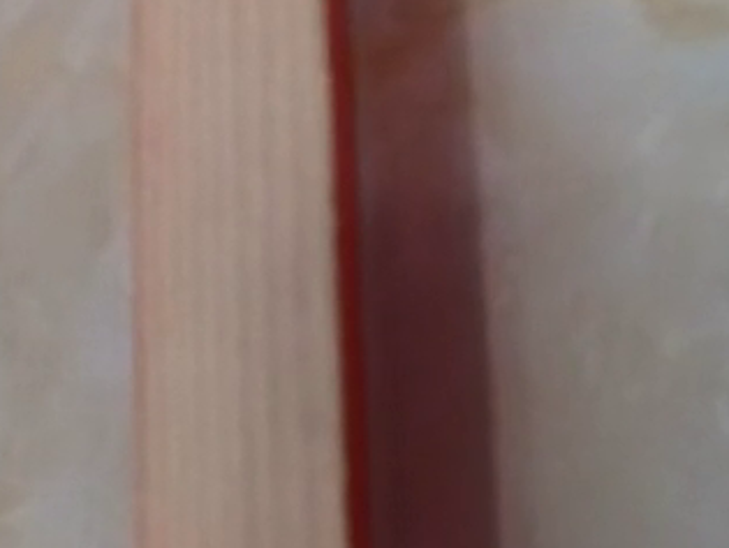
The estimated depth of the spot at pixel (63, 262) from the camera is 13.3 cm.
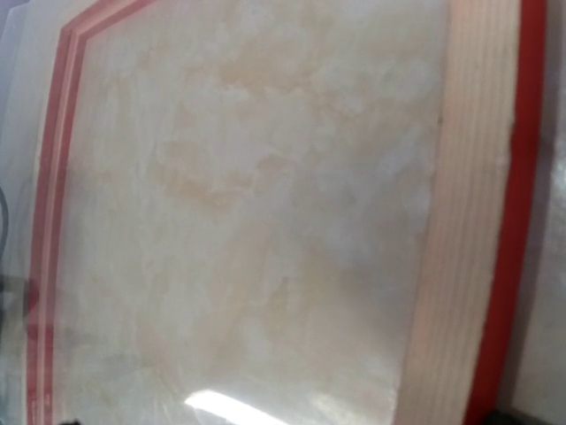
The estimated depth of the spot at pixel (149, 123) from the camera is 22.4 cm.
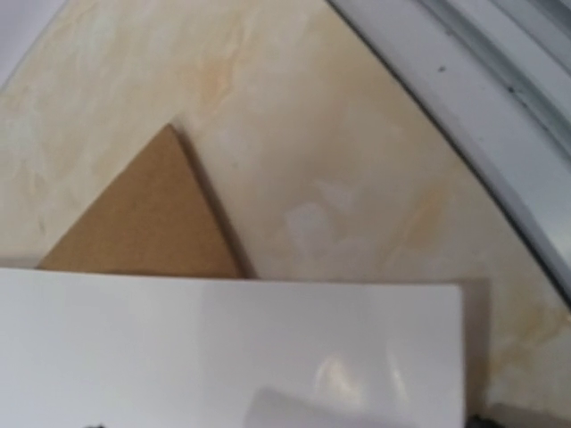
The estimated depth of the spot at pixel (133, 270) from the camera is 16.1 cm.
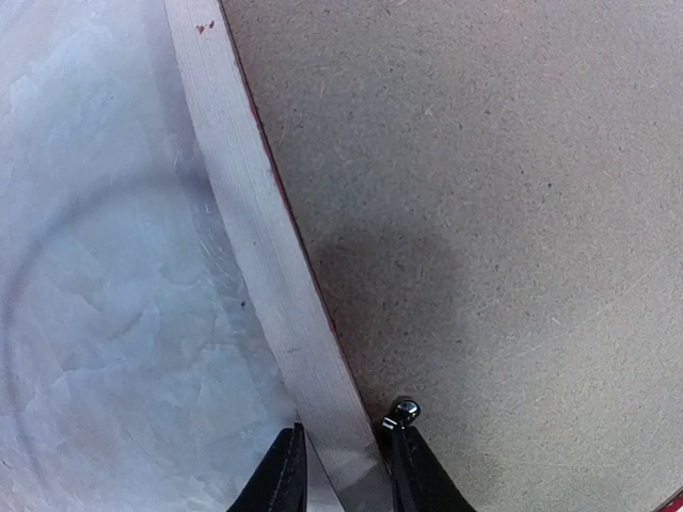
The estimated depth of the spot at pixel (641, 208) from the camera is 9.2 cm.
